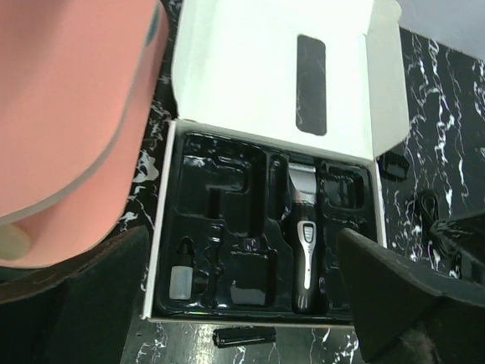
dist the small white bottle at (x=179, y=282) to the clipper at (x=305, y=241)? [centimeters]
14.8 centimetres.

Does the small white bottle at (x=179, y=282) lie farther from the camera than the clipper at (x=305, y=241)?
No.

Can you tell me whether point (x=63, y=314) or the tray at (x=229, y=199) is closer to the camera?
Point (x=63, y=314).

